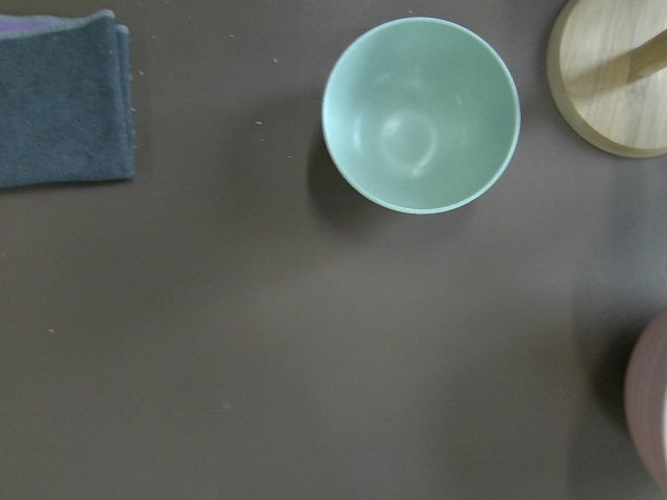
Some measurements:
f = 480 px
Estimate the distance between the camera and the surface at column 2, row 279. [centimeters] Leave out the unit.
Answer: 36.0
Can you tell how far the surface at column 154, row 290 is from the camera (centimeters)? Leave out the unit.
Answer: 36.6
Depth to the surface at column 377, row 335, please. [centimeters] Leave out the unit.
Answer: 37.5
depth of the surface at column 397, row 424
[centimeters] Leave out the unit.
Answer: 37.2
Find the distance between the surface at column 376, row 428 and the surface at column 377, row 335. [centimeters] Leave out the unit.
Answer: 7.1
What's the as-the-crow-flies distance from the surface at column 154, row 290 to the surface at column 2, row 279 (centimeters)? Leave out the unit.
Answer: 11.3
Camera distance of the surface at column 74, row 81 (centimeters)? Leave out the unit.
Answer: 35.8
